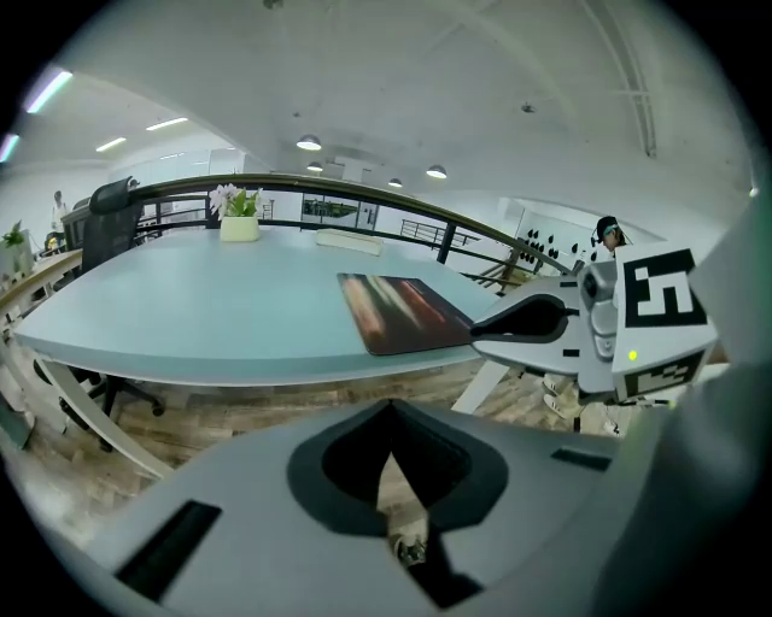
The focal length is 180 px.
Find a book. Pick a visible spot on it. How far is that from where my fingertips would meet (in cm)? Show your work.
Where the fingertips would meet: pixel (396, 393), depth: about 11.0 cm
Book: pixel (351, 241), depth: about 56.5 cm
Forward = object depth - fingertip depth = 56.5 - 11.0 = 45.5 cm
Right of the fingertips: about -11.5 cm
Down from the fingertips: about -27.7 cm
Distance = sqrt(forward^2 + right^2 + down^2) = sqrt(45.5^2 + (-11.5)^2 + (-27.7)^2) = 54.5 cm
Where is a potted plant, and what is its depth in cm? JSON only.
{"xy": [239, 215], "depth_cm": 43.1}
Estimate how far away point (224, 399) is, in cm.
68.5
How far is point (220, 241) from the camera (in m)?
0.415
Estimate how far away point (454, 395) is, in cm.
103.2
